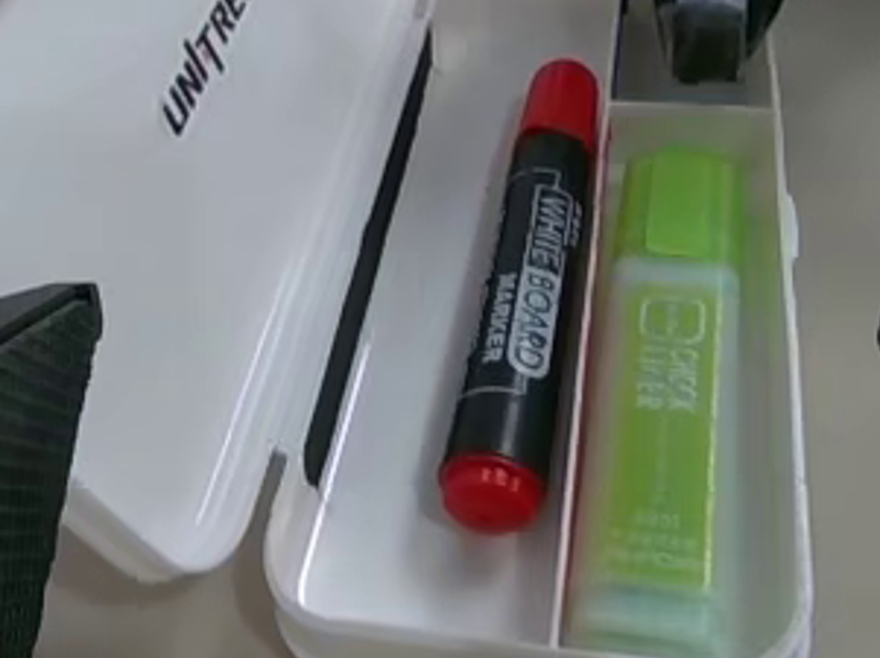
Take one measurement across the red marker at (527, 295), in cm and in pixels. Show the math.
True span ≈ 1.7 cm
Edge pixels: (488, 289), (574, 304)
Span in pixels = √((574 - 488)² + (304 - 289)²) = 87 px
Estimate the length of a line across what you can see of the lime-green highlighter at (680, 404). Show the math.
True span ≈ 2.5 cm
Edge pixels: (595, 402), (735, 406)
Span in pixels = √((735 - 595)² + (406 - 402)²) = 140 px
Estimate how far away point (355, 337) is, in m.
0.237
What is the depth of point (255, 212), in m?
0.226
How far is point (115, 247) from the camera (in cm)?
18.8
